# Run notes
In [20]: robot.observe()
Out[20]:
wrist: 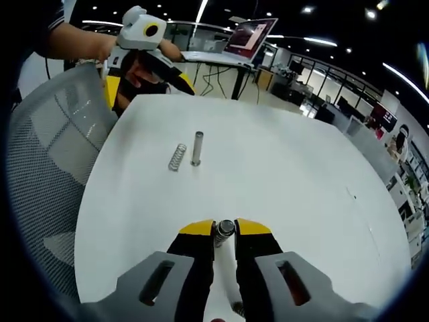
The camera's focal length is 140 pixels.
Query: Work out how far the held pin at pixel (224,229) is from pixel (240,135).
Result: approx 24.9 cm
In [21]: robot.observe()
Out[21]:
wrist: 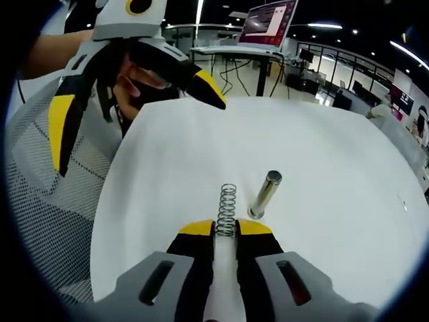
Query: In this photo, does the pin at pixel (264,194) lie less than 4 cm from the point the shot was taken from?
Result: no
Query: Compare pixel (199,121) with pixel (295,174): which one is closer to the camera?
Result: Pixel (295,174), by the look of it.
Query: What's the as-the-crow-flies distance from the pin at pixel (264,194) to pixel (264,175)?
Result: Estimated: 6.9 cm.
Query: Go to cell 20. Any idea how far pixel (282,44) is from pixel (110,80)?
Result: ~642.9 cm
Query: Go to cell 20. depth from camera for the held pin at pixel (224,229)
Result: Looks like 11.4 cm.
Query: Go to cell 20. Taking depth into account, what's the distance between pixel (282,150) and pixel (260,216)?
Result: Roughly 19.7 cm in a straight line.
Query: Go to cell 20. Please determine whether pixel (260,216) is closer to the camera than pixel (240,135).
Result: yes
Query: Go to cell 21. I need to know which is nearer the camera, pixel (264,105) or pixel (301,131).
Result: Pixel (301,131) is nearer the lens.
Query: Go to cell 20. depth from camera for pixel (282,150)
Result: Roughly 32.2 cm from the viewpoint.
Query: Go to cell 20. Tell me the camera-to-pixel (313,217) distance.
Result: Roughly 19.3 cm.
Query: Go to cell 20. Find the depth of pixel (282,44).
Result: I'd say 386.8 cm.
